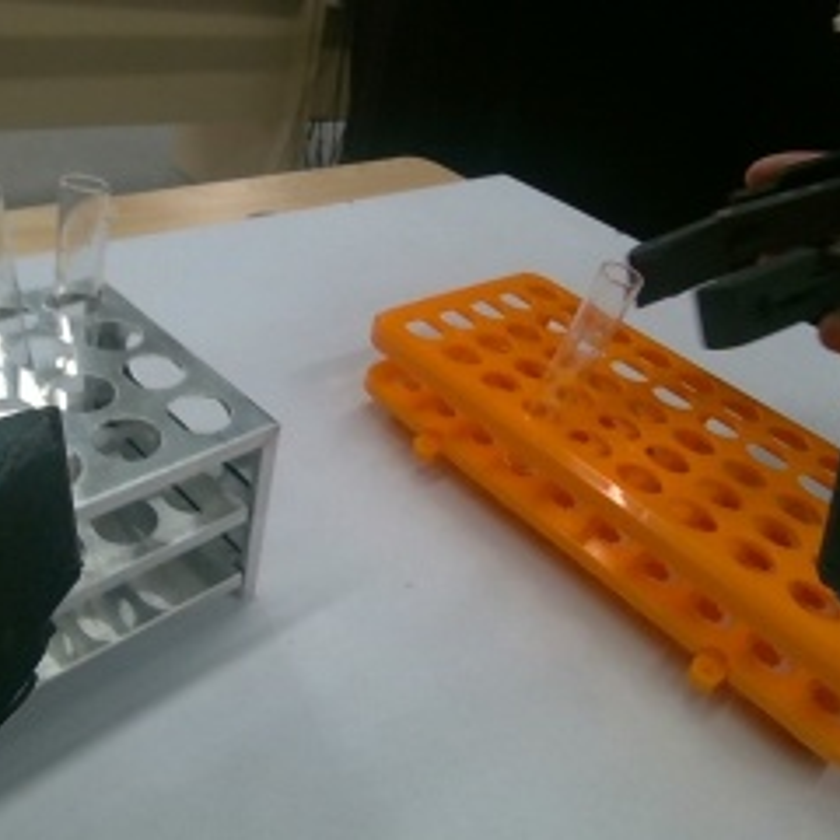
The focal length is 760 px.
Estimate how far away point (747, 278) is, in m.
0.241
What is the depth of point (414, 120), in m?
1.504
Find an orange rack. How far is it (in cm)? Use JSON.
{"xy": [670, 481], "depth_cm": 27.9}
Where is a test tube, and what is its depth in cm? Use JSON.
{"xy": [82, 187], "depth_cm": 23.3}
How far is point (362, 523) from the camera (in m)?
0.301
